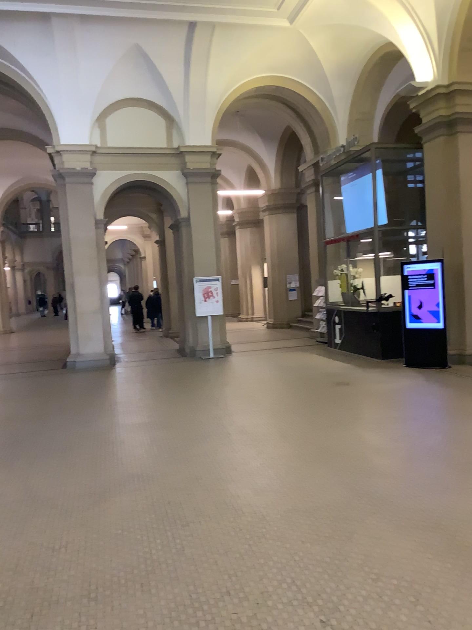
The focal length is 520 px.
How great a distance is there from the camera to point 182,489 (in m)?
4.07

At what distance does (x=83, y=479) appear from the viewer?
4387mm

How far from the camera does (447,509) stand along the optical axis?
3.48 metres

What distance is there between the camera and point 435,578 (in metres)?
2.70

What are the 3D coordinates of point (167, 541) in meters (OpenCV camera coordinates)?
(-0.42, 1.46, 3.26)

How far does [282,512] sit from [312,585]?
879mm

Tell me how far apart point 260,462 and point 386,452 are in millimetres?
1104

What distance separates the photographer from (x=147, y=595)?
8.89 feet

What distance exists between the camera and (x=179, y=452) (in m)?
4.93

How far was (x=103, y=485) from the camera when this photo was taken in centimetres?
426

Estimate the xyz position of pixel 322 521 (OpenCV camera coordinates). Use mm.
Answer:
(568, 1392, 3396)

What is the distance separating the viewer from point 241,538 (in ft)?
10.6

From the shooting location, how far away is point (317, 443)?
4.94 metres

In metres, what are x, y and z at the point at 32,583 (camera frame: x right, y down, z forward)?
(-1.12, 1.52, 2.88)
